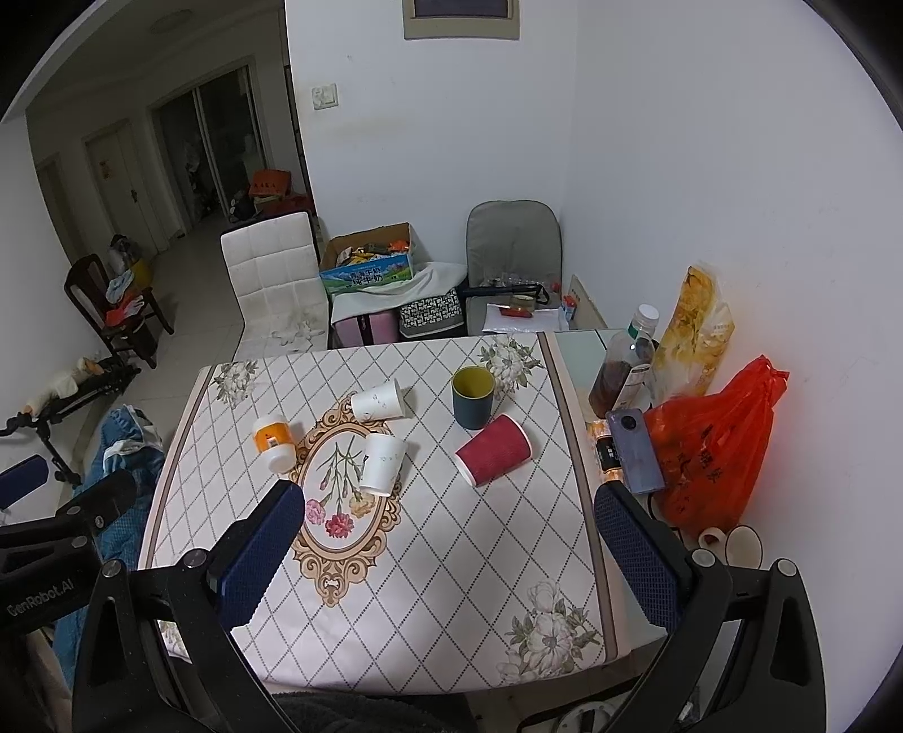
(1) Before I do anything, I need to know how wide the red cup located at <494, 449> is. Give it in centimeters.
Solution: About 8.4cm, judging by the image.
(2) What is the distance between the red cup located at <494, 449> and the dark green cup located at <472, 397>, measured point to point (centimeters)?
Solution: roughly 9.4cm
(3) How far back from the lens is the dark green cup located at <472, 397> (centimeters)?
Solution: About 58.5cm.
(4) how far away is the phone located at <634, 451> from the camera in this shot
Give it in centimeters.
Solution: 54.2cm or so.
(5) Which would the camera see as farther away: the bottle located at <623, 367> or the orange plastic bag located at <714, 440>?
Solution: the bottle
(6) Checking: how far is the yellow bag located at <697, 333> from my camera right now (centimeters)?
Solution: About 53.3cm.
